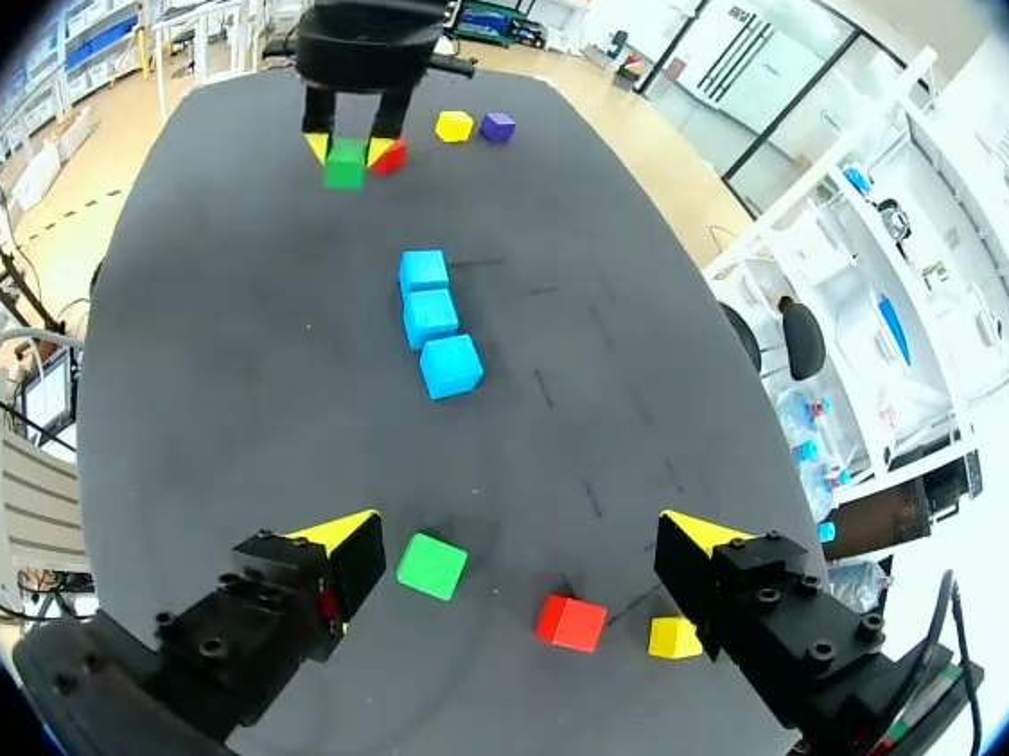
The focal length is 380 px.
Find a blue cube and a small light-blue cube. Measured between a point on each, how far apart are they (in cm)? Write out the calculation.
Blue cube: pixel (424, 266), depth ≈ 25.4 cm
Small light-blue cube: pixel (453, 369), depth ≈ 23.2 cm
Offset across the image ≈ 8.0 cm
Depth offset = 25.4 − 23.2 = 2.2 cm
Distance = √(offset across the image² + depth offset²) = √(8.0² + 2.2²) = 8.3 cm
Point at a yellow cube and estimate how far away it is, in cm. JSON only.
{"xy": [672, 634], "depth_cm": 21.6}
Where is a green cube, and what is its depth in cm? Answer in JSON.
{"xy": [433, 566], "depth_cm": 17.9}
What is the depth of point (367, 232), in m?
0.282
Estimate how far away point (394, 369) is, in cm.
24.7
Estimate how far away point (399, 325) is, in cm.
26.1
